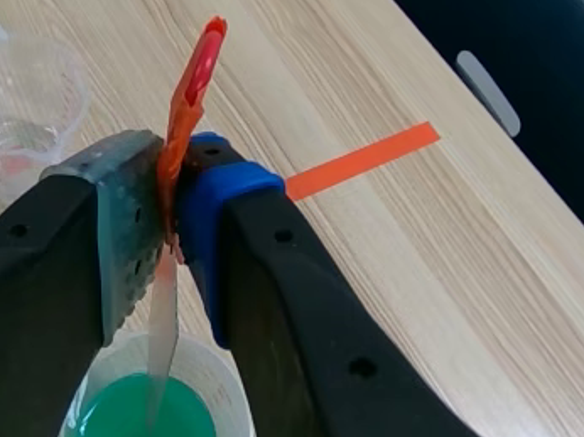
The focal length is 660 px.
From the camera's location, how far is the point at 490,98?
671 mm

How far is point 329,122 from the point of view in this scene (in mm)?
548

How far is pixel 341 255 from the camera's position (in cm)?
49.4

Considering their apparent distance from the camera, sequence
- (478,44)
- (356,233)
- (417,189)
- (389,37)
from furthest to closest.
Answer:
(478,44)
(389,37)
(417,189)
(356,233)

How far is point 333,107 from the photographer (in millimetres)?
558

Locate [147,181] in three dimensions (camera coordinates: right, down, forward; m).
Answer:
(-0.026, -0.007, 0.120)

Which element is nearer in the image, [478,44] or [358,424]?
[358,424]

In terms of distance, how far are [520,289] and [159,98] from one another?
31.4 centimetres

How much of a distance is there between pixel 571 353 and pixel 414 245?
13.4 cm

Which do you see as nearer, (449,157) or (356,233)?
(356,233)

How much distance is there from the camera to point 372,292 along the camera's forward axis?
0.488 metres

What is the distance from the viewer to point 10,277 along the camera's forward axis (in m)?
0.078

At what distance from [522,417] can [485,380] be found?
32 millimetres

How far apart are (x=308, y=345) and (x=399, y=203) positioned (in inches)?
18.34

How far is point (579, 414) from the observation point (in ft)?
1.604

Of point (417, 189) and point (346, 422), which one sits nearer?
point (346, 422)

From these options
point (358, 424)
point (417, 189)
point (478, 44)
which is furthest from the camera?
point (478, 44)

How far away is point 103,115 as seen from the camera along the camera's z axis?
0.493 metres

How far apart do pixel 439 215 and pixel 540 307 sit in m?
0.099

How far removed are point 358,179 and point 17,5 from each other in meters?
0.316

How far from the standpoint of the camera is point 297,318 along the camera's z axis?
0.075 metres

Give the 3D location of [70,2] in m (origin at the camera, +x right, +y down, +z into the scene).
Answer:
(-0.189, -0.184, 0.534)

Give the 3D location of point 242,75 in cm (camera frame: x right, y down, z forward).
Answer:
(-4.2, -12.1, 54.8)
